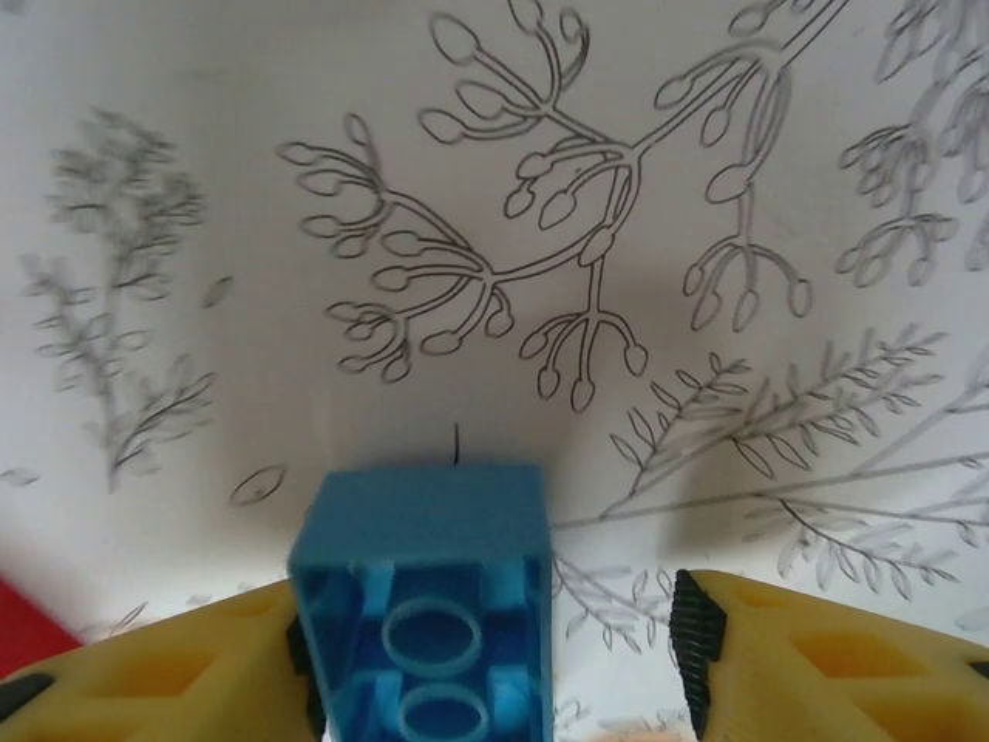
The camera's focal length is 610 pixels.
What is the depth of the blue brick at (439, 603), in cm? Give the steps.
Real size ≈ 3.2 cm
Edges: (297, 605), (549, 602)
Size in the image = √((549 − 297)² + (605 − 602)²) = 252 px
Distance from the camera = focal length × real size / size in the image = 610 × 3.2 / 252 = 7.7 cm
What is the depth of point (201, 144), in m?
0.074
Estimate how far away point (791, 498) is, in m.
0.096
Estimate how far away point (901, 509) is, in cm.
9.7
